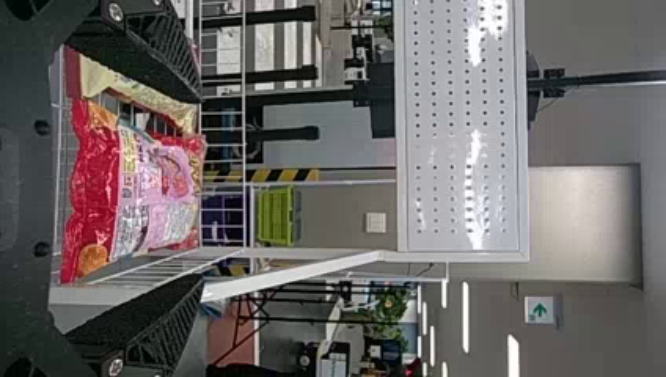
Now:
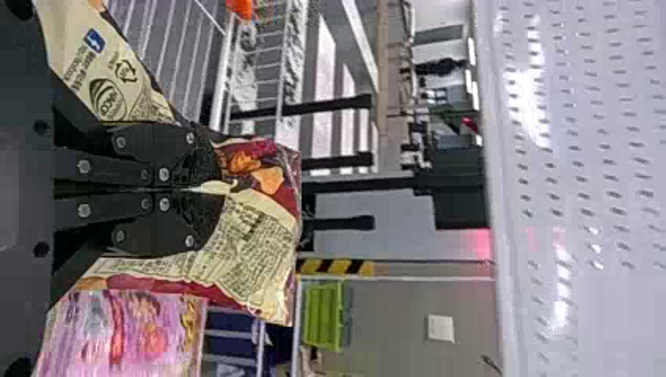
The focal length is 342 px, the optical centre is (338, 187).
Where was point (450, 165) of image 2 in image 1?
[385, 79]
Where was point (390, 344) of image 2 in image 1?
[333, 238]
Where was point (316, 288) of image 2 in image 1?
[267, 193]
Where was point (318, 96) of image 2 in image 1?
[258, 6]
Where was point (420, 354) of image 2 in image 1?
[358, 243]
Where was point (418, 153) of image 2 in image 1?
[362, 69]
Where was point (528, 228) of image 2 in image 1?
[415, 113]
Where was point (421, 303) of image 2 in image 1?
[360, 203]
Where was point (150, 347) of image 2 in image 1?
[179, 189]
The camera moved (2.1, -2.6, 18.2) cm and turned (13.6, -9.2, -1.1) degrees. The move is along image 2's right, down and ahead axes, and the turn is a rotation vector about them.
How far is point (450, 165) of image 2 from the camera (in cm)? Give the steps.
Match in image 1: (385, 79)
Lens distortion: small
Corrected for the turn = (385, 79) rotated by (-13.6, 9.2, 1.1) degrees = (441, 163)
Disparity in x = 441 - 450 = -9 px, too small to triangulate
Estimated depth: about 136.3 cm
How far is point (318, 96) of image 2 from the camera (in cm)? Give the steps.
Match in image 1: (258, 6)
Lens distortion: small
Corrected for the turn = (258, 6) rotated by (-13.6, 9.2, 1.1) degrees = (321, 102)
Disparity in y = 102 - 96 = 6 px, too small to triangulate
Estimated depth: about 340.1 cm
